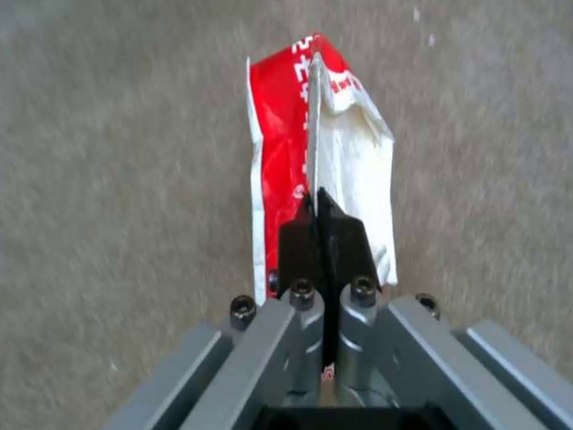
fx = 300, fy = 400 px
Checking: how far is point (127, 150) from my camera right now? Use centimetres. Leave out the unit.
23.9
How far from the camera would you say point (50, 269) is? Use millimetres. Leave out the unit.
204
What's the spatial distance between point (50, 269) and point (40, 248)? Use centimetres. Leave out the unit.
1.5
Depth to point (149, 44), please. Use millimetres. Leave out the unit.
277
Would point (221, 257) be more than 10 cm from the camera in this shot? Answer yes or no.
Yes.
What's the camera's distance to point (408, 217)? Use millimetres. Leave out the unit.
250
